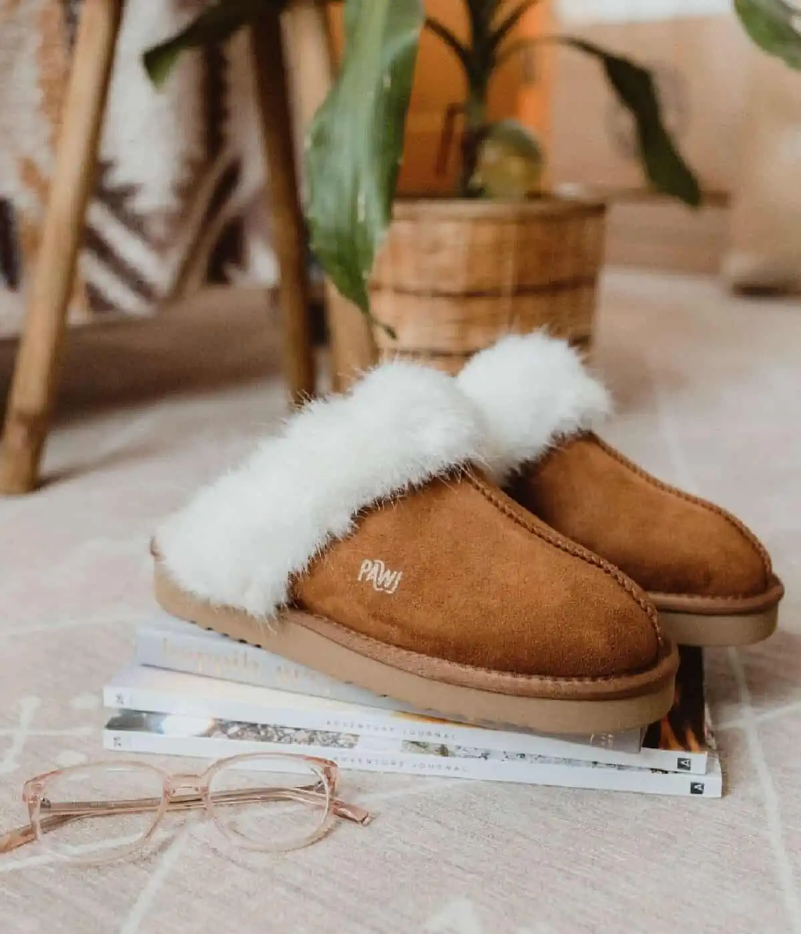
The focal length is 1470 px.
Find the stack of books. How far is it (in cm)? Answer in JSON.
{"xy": [375, 726], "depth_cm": 67.3}
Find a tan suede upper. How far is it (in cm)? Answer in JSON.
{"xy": [483, 588], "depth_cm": 64.4}
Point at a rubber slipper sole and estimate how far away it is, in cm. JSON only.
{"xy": [439, 675], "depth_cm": 64.1}
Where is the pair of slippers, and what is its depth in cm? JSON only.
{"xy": [471, 548], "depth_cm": 65.0}
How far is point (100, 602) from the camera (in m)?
0.85
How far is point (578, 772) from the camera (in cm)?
65.7
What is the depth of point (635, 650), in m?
0.63
